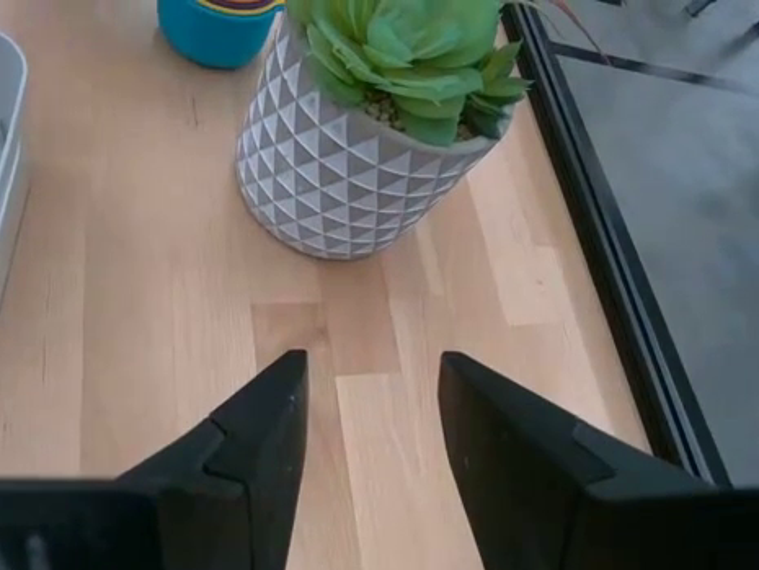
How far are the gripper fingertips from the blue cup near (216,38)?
~0.325 m
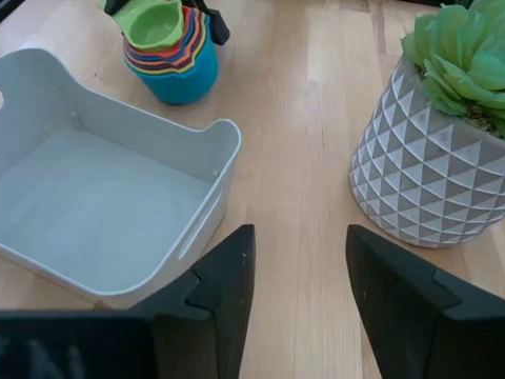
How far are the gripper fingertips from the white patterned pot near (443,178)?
~0.149 m
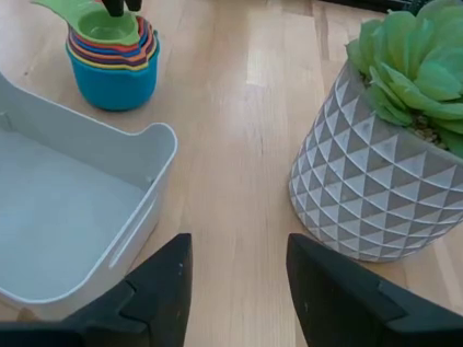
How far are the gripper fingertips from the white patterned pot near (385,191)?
~0.150 m
